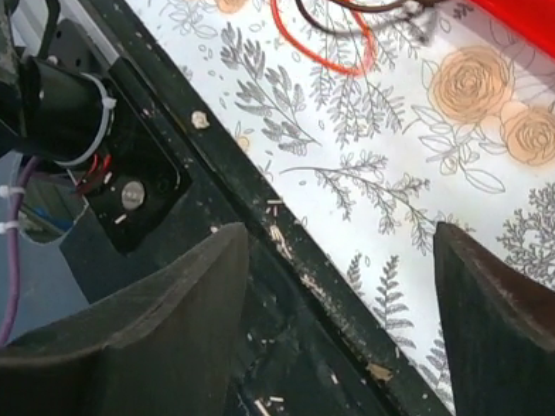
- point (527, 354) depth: 7.3 centimetres
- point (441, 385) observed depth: 24.9 centimetres
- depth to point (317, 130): 30.5 centimetres
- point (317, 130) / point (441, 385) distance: 14.4 centimetres
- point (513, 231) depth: 24.0 centimetres
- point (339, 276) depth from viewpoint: 29.5 centimetres
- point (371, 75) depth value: 29.0 centimetres
